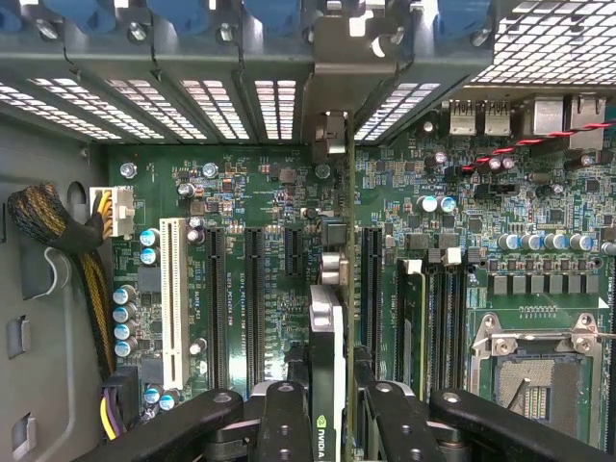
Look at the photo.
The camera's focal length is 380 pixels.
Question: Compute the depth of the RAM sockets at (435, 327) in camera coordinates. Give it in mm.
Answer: 205mm

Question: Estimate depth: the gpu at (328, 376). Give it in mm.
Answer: 130mm

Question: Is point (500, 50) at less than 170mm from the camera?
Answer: yes

